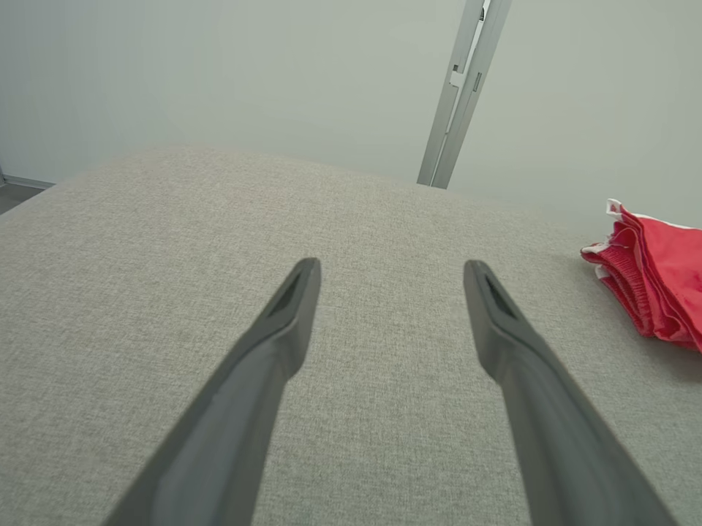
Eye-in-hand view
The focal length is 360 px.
Q1. The surface at (162,404) is how far from the camera?
A1. 19.3 cm

Q2. From where this photo was taken, how far away is the garment at (688,292)?
A2. 25.4 cm

Q3. Of the two, the surface at (408,326) and the surface at (118,55), which one is farther back?
A3. the surface at (118,55)

Q4. what is distance between the surface at (408,326) and the garment at (688,292)
A4. 22.7 cm

Q5. Which of the surface at (651,241) or the surface at (422,36) is the shorter distance from the camera?
A5. the surface at (651,241)

Q6. In this picture, how far from the camera is the surface at (23,248)?
A6. 27.2 cm

Q7. How far does the surface at (651,241) sit from the surface at (162,404)?
A7. 37.9 cm

Q8. Let me know the depth of the surface at (376,291).
A8. 27.6 cm

